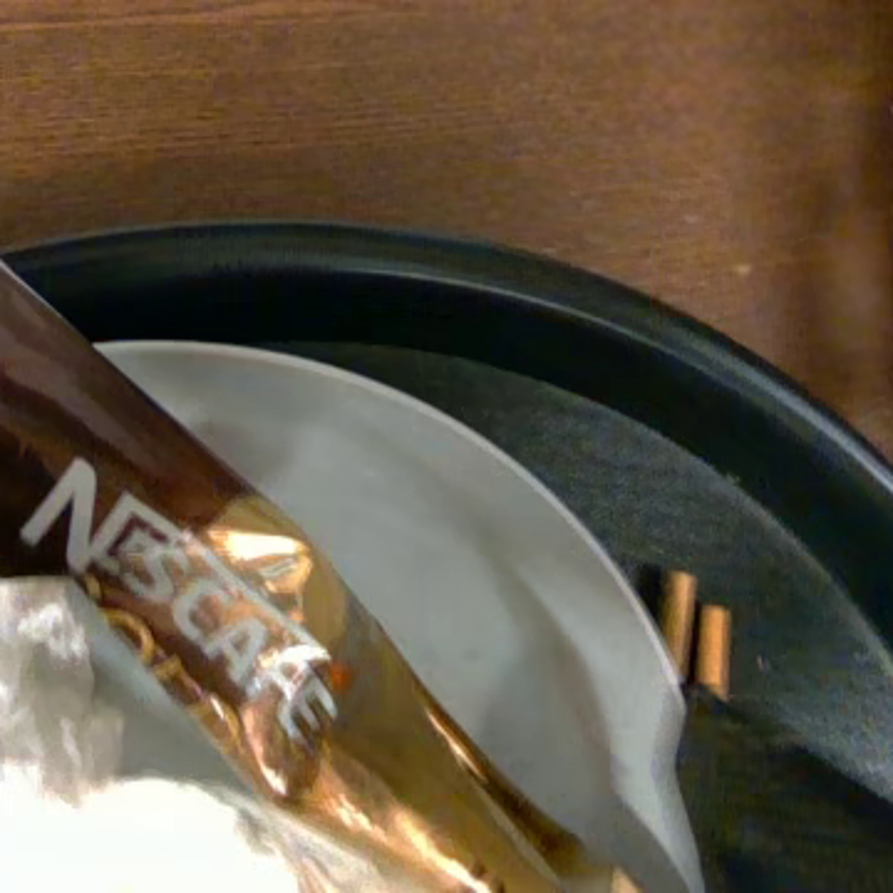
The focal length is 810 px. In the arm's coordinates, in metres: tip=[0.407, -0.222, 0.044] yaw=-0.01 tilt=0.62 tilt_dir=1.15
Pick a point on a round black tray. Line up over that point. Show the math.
Round black tray: pixel (725, 484)
Going straight down, the gripper lands at: (307, 718)
Gap right in the image ≈ 0.104 m
Gap up in the image ≈ 0.035 m
Image right, in the arm's axes = (cos(yaw), sin(yaw)) = (cos(-0.01), sin(-0.01)) = (1.000, -0.010)
Image up, in the arm's axes = (-sin(yaw), cos(yaw)) = (0.010, 1.000)
Move = gap right × image right + gap up × image up = 0.104 × (1.000, -0.010) + 0.035 × (0.010, 1.000) = (0.104, 0.034) m
New position = tip + move = (0.407, -0.222) + (0.104, 0.034) = (0.511, -0.188) m
Length of the move = √(0.104² + 0.034²) = 0.109 m
Already lined up (within 0.02 m)? 0.109 ≥ 0.02, so no
